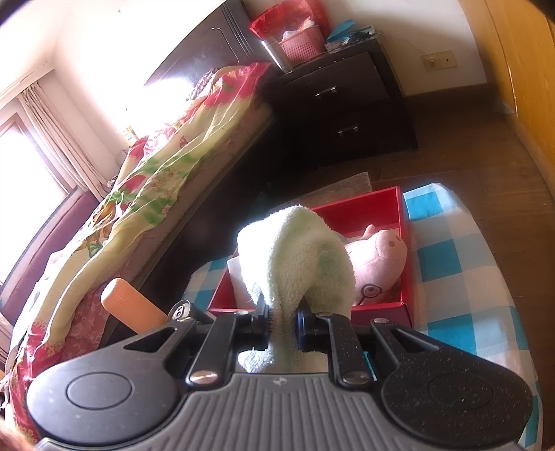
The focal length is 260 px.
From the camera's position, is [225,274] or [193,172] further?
[193,172]

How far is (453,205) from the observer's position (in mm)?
327

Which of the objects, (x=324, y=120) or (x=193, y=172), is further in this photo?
(x=324, y=120)

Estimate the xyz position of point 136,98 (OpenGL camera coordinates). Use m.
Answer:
(-1.228, 1.231, -1.727)

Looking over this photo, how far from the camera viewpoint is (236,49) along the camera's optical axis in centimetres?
108.5

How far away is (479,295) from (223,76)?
1297 millimetres

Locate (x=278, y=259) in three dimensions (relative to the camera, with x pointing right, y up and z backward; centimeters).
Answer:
(-0.1, -0.8, -11.5)

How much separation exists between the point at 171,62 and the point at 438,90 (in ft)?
5.315

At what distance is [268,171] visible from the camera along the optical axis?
3.328 feet

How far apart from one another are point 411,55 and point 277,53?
0.644 meters

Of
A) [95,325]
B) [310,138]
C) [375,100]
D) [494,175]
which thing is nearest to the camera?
[95,325]

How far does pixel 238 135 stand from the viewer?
891mm

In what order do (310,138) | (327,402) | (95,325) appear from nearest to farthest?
(327,402), (95,325), (310,138)

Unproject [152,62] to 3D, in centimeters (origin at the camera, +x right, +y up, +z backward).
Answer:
(-97.2, 136.7, -144.8)

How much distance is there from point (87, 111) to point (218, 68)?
7.517ft

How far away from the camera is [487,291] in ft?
0.735

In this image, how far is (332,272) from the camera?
0.125m

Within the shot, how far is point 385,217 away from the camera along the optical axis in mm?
372

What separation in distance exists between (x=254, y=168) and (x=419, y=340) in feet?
3.087

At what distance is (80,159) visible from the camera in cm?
217.5

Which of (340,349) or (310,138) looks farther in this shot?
(310,138)

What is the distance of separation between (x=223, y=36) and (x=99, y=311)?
139.2cm

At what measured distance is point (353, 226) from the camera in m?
0.402
